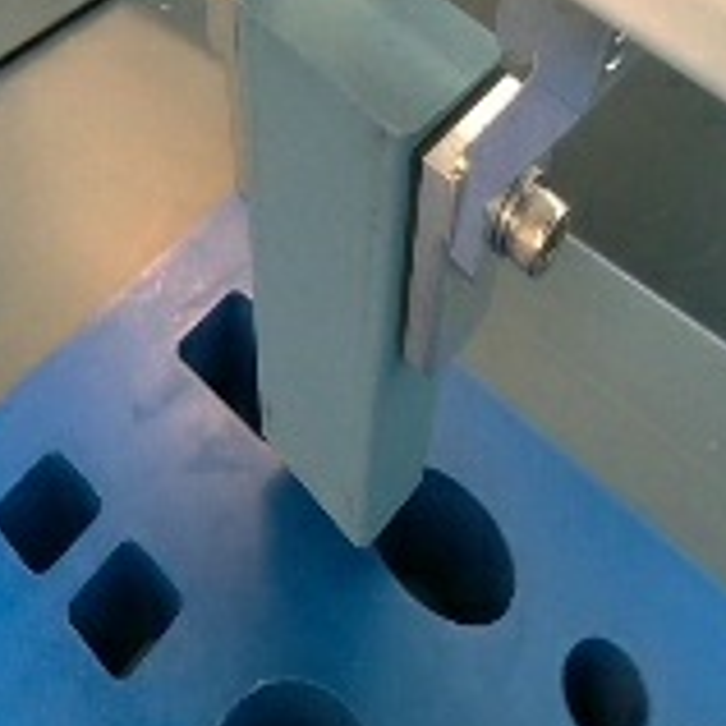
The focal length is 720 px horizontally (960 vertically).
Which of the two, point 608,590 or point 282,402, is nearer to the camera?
point 282,402

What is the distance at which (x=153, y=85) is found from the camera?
37.0cm

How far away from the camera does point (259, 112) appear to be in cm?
12.8

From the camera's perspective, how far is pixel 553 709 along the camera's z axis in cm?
18.2

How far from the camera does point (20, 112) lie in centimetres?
34.8

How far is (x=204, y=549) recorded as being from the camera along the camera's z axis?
19.2cm

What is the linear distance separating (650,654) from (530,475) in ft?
0.158

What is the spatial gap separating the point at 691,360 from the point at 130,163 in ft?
0.861

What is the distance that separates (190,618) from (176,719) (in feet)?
0.065

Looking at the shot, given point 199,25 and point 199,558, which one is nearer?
point 199,558

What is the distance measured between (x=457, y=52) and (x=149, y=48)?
313 mm

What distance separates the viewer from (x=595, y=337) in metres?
0.315

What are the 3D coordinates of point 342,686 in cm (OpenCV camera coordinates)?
(-0.5, 6.1, 17.8)

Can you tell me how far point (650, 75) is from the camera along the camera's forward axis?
0.307 metres

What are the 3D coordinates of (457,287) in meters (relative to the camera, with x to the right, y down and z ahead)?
(0.016, -0.010, 0.127)

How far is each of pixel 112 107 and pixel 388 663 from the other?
269 millimetres

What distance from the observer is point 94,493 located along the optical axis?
198 millimetres

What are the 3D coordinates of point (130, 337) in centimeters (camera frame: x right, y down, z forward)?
(-7.4, -0.6, 22.5)

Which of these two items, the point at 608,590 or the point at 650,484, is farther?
the point at 650,484

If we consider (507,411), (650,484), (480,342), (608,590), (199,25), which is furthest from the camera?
(199,25)

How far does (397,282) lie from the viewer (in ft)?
0.420

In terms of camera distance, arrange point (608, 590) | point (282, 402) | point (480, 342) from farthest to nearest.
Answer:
point (480, 342) > point (608, 590) > point (282, 402)

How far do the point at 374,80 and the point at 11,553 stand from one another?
0.457 feet
